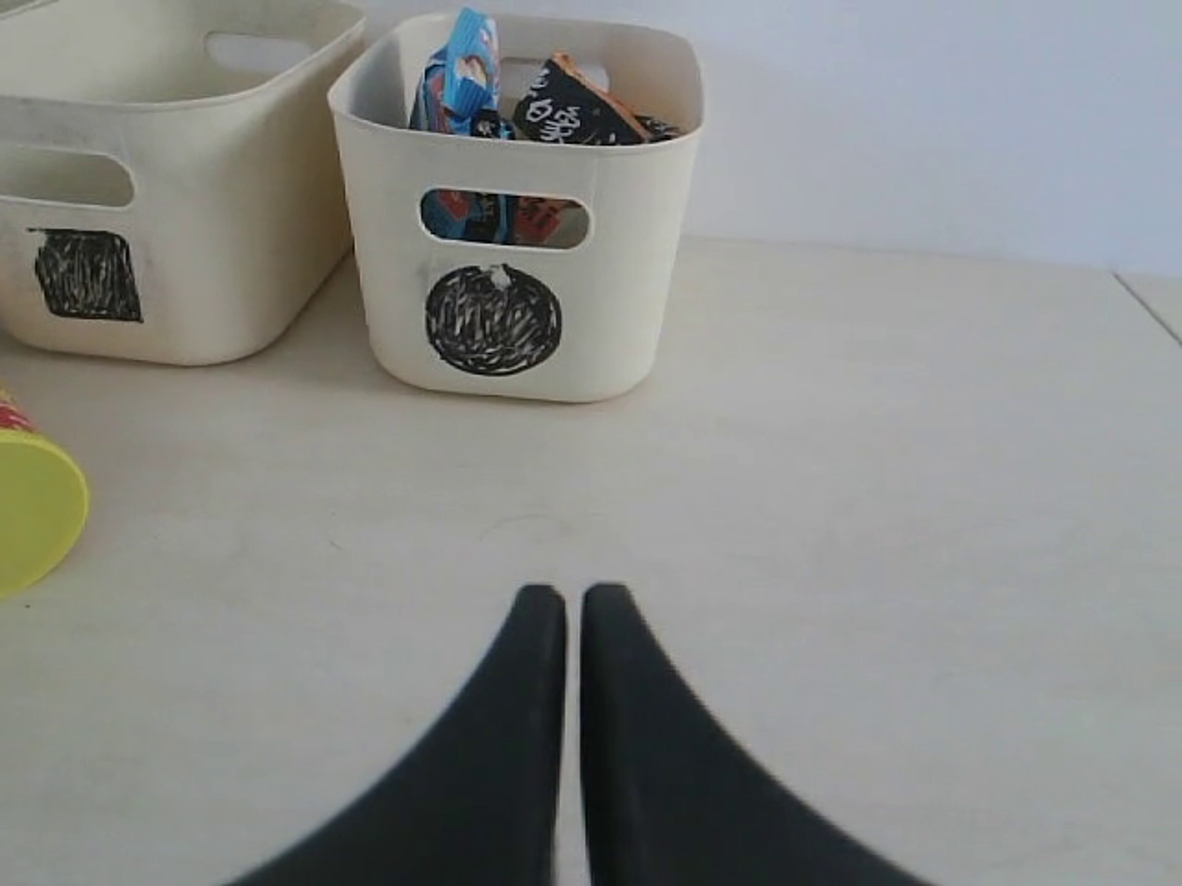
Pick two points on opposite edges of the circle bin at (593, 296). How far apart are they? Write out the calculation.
Physical size ≈ 15.8 cm
Edges: (347, 192), (682, 220)
Apparent size = √((682 − 347)² + (220 − 192)²) = 336 px
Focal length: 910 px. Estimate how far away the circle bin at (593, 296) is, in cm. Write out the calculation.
Depth = focal length × physical size ÷ apparent size = 910 × 15.8 ÷ 336 = 42.8 cm
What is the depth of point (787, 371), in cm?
52.0
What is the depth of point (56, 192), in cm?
46.4
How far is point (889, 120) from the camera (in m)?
0.608
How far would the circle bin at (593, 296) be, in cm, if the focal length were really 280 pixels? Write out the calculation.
Depth = focal length × physical size ÷ apparent size = 280 × 15.8 ÷ 336 = 13.2 cm
